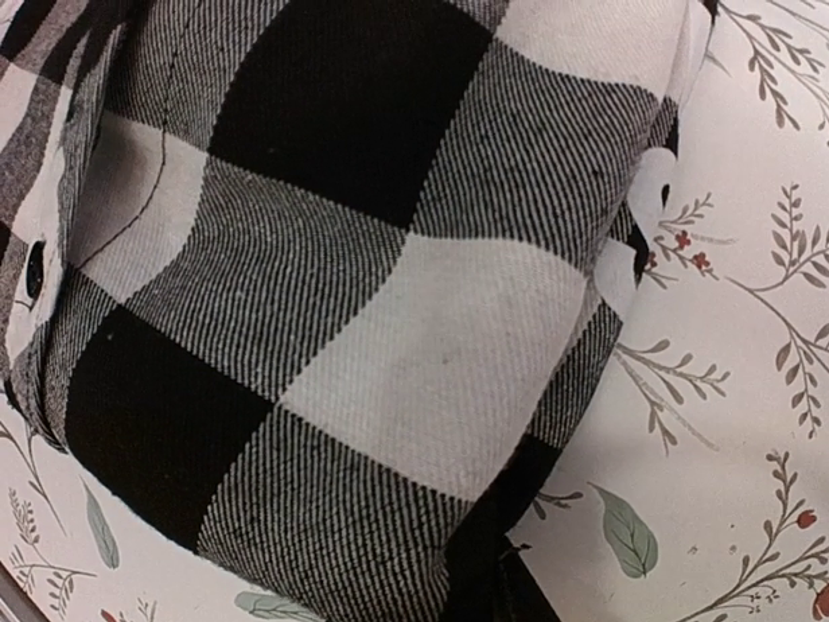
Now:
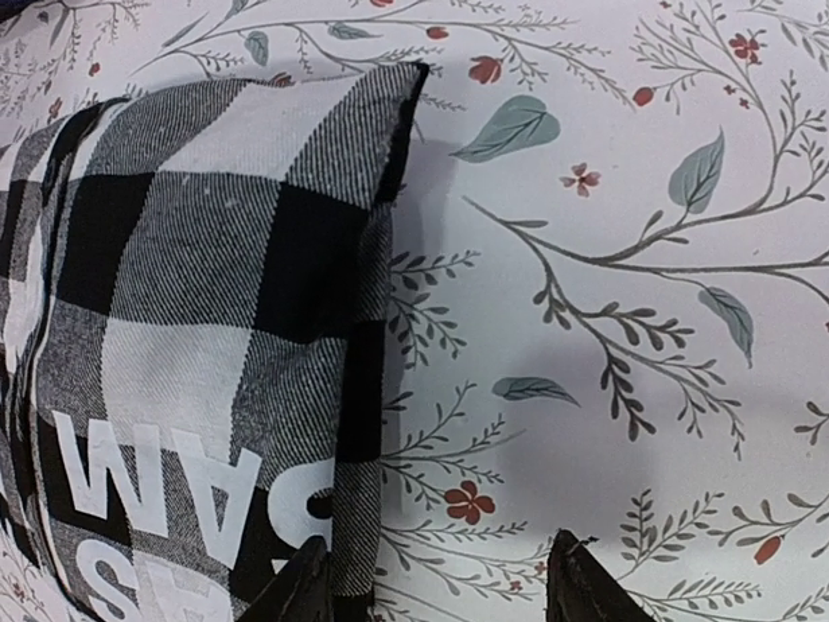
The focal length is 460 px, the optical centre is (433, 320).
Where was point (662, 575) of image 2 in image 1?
[811, 304]
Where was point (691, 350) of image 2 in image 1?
[824, 79]
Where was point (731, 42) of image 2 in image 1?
out of view
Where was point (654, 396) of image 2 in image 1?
[796, 98]
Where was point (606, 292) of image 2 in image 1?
[750, 6]
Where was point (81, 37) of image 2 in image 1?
out of view
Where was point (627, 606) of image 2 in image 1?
on the gripper
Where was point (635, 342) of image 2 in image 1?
[777, 49]
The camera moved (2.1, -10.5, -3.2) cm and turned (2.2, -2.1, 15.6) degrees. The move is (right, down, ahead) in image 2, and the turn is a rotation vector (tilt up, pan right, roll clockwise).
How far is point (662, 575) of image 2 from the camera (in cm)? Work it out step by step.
Same point in image 1: (811, 304)
Lens distortion: too large to triangulate
Depth ≈ 11.6 cm
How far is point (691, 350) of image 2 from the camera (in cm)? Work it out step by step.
Same point in image 1: (824, 79)
Lens distortion: too large to triangulate
Depth ≈ 11.9 cm
